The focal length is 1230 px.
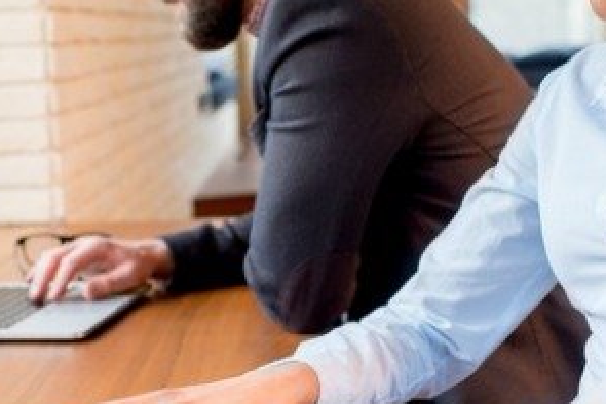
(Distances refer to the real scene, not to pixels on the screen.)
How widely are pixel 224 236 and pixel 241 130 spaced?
13.5ft

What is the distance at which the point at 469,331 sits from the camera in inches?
47.7

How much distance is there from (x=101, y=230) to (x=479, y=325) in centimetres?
107

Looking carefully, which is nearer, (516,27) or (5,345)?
(5,345)

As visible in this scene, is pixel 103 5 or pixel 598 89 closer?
pixel 598 89

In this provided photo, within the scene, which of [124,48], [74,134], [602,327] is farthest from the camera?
[124,48]

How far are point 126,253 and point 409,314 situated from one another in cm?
58

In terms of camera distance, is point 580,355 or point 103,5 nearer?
point 580,355

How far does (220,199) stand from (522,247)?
185cm

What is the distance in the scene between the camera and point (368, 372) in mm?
1137

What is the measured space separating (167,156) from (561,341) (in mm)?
2358

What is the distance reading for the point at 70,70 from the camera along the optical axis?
2.52 meters

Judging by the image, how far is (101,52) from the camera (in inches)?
112

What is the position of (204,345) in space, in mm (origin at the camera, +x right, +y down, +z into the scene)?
(-112, 163, 1396)

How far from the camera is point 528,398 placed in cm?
145

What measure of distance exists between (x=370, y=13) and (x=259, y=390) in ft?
2.08

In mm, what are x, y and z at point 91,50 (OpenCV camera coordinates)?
(-476, -342, 2739)

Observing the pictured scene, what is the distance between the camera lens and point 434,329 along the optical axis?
1209 millimetres

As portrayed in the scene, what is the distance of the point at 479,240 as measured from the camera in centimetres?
122

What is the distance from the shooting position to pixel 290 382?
3.51ft

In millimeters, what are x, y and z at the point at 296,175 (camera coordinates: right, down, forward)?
(-8, -33, 1493)

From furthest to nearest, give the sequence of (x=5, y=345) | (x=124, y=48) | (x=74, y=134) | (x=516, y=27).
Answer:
(x=516, y=27) → (x=124, y=48) → (x=74, y=134) → (x=5, y=345)

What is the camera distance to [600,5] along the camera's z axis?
1068 mm
